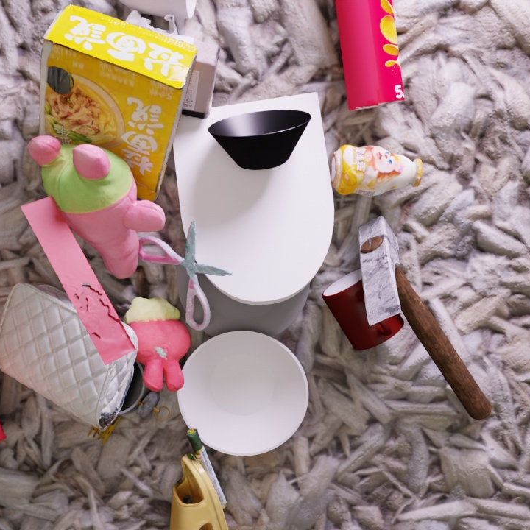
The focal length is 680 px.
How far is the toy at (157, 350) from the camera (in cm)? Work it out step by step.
Opposite edges: (147, 298), (176, 392)
True size across the view ≈ 12.9 cm
Size in the image = √((176 - 147)² + (392 - 298)²) = 98 px
Distance from the camera = focal length × true size / size in the image = 680 × 12.9 / 98 = 89.5 cm
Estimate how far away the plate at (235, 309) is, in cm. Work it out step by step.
Opposite edges: (176, 288), (303, 307)
True size across the view ≈ 17.3 cm
Size in the image = √((303 - 176)² + (307 - 288)²) = 128 px
Distance from the camera = focal length × true size / size in the image = 680 × 17.3 / 128 = 91.9 cm
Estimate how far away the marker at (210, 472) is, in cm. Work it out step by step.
Opposite edges: (190, 428), (223, 508)
True size across the view ≈ 12.0 cm
Size in the image = √((223 - 190)² + (508 - 428)²) = 87 px
Distance from the camera = focal length × true size / size in the image = 680 × 12.0 / 87 = 93.8 cm
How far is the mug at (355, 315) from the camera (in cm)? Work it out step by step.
Opposite edges: (341, 277), (383, 343)
True size across the view ≈ 9.9 cm
Size in the image = √((383 - 341)² + (343 - 277)²) = 78 px
Distance from the camera = focal length × true size / size in the image = 680 × 9.9 / 78 = 86.3 cm
